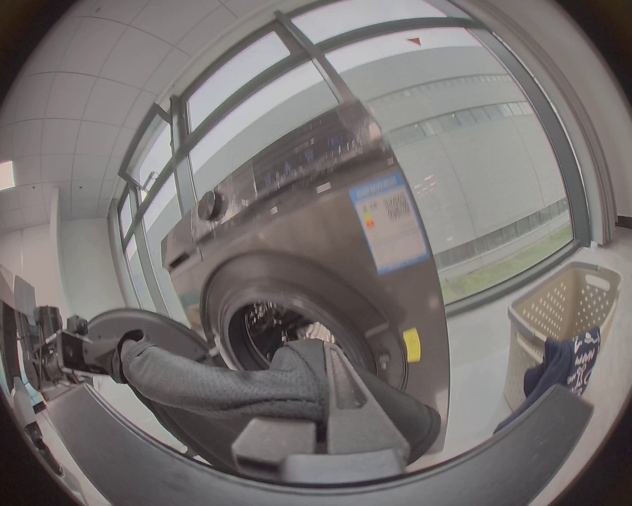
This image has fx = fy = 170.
Question: In three-dimensional space, how far apart are point (361, 193) and point (338, 242)? Roughly is fine.
Answer: 7 centimetres.

Question: For point (444, 257) and point (338, 242), how much farther from the camera is the first? Roughly is fine.
Answer: 61 centimetres.

Question: Any idea how far point (225, 270) is from point (444, 257)? Roughly is fine.
Answer: 104 centimetres.

Question: What depth does the camera see point (361, 193) at? Roughly is fine.
Answer: 20 centimetres.

Question: For this photo, is point (225, 270) or point (310, 282) closer to the camera?
Answer: Point (310, 282).

